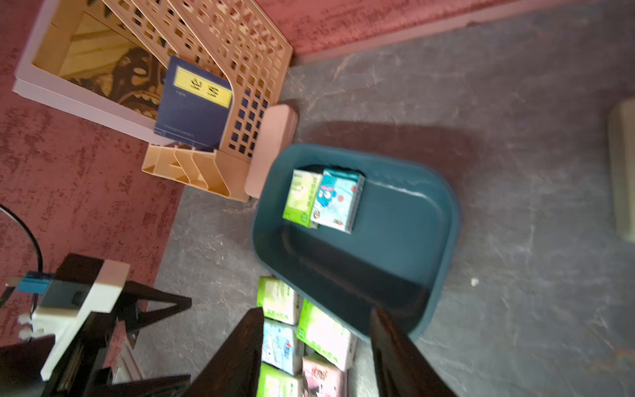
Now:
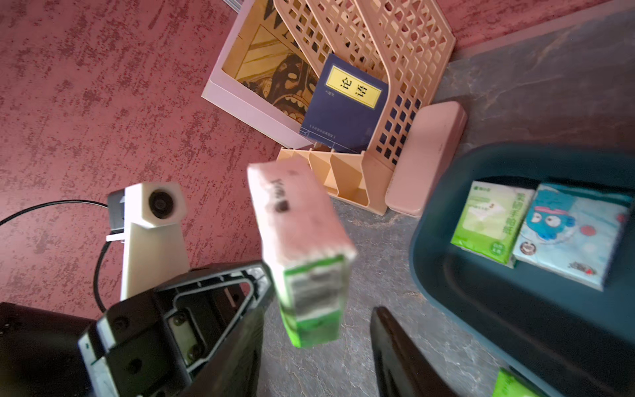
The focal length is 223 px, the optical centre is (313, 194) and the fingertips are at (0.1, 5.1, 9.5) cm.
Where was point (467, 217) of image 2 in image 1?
[290, 197]
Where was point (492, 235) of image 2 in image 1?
[301, 209]
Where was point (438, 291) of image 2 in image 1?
[272, 255]
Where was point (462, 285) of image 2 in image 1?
[295, 247]
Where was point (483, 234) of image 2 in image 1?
[297, 209]
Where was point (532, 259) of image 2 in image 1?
[318, 221]
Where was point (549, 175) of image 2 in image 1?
[331, 163]
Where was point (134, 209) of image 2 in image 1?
out of view
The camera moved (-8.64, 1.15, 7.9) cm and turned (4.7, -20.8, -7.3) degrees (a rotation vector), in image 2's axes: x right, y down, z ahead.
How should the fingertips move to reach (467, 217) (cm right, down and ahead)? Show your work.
In image 1: (290, 197)
Lens distortion: small
With the camera's turn undone = (290, 197) rotated by (-4.7, 20.8, 7.3) degrees = (371, 218)
Shift in x = 371 - 467 = -96 px
Pixels from centre = 371 - 313 = 58 px
Depth = (focal length * move right - pixels from centre * move ahead) / shift = (223 * (-8.64) - 58 * 7.9) / (-96) = (-1926.72 - 458.2) / (-96) = -2384.92 / (-96) = 24.8 cm
Right of the camera ≈ 17.2 cm
Down from the camera ≈ 2.4 cm
Offset = (right, down, depth) - fingertips = (17.2, 2.4, 24.8) - (0.1, 5.1, 9.5) = (17.1, -2.7, 15.3) cm
Is that point where the fingertips would close? no
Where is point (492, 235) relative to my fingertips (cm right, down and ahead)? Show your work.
In image 1: (301, 209)
Lens distortion: small
With the camera's turn undone = (301, 209) rotated by (-4.7, 20.8, 7.3) degrees = (381, 232)
Shift in x = 381 - 492 = -111 px
Pixels from centre = 381 - 313 = 68 px
Depth = (focal length * move right - pixels from centre * move ahead) / shift = (223 * (-8.64) - 68 * 7.9) / (-111) = (-1926.72 - 537.2) / (-111) = -2463.92 / (-111) = 22.2 cm
Right of the camera ≈ 17.9 cm
Down from the camera ≈ 3.9 cm
Offset = (right, down, depth) - fingertips = (17.9, 3.9, 22.2) - (0.1, 5.1, 9.5) = (17.8, -1.2, 12.7) cm
Is that point where the fingertips would close? no
